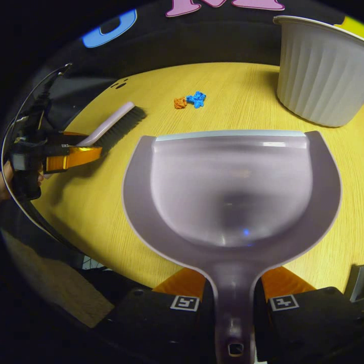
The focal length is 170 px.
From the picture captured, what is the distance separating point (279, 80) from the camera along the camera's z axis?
0.222 m

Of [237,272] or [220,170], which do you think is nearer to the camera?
[237,272]

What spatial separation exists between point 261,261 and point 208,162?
0.128m

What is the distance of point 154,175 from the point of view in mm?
198

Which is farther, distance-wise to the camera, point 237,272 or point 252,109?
point 252,109

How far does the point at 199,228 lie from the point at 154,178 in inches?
3.37

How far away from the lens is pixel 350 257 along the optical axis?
0.105m

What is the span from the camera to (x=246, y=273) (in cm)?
9.5

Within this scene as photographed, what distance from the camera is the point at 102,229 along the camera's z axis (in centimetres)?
26.2

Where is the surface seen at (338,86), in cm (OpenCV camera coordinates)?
(19.9, -16.5, 10.5)

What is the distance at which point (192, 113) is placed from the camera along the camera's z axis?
0.326 meters

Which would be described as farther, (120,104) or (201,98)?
(120,104)

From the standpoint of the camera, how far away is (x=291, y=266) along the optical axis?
0.463 ft

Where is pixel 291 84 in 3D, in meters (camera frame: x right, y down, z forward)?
(0.168, -0.200, 0.183)

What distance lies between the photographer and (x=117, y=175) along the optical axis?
306 mm

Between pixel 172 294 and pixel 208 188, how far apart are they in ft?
0.413

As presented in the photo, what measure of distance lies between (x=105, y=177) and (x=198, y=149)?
0.226m
